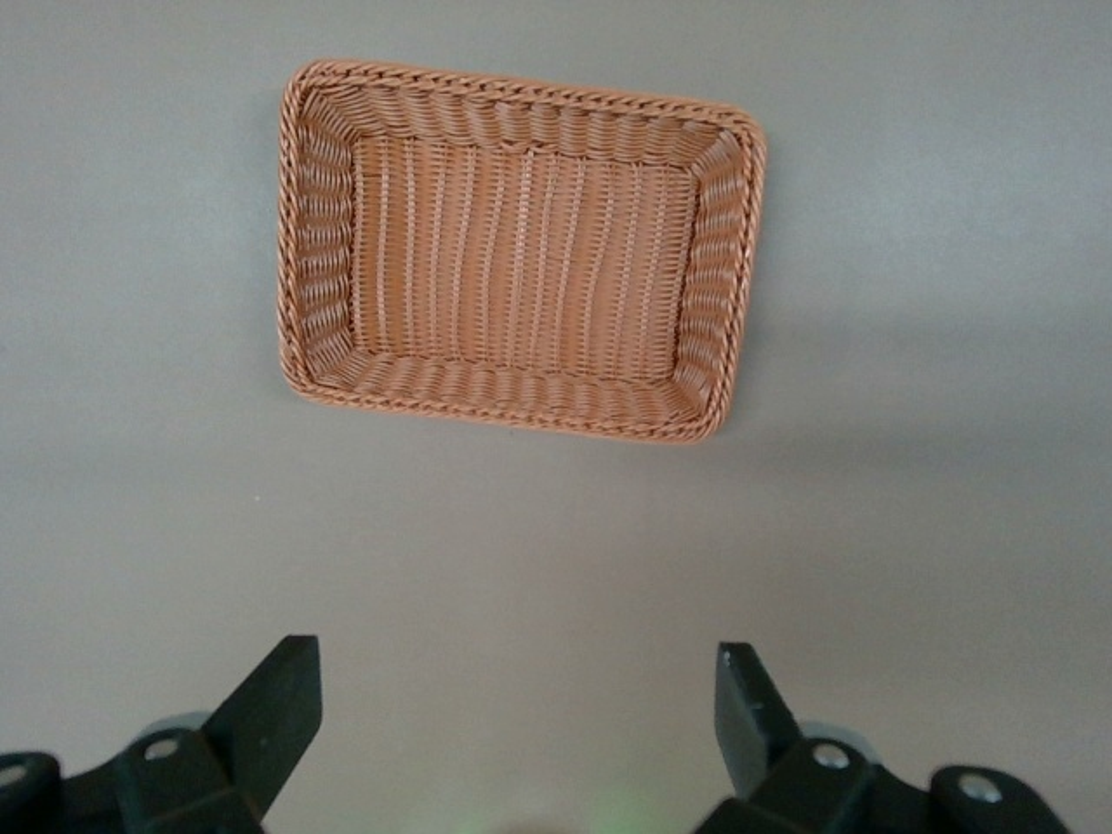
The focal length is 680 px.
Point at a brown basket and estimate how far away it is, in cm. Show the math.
Pixel: (518, 252)
Edges: (281, 224), (749, 279)
Size in the image = √((749 - 281)² + (279 - 224)²) = 471 px
Actual size ≈ 34.3 cm
Depth = focal length × actual size / size in the image = 680 × 34.3 / 471 = 49.5 cm
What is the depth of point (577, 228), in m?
0.539
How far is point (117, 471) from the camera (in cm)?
59.4
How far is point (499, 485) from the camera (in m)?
0.593
